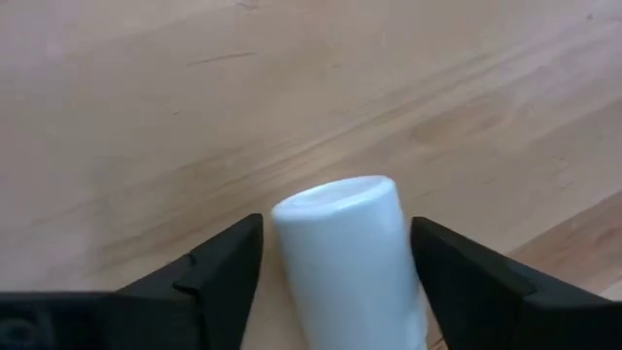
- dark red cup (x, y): Not found.
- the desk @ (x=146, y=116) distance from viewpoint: 10.6 cm.
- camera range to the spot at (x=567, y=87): 15.2 cm.
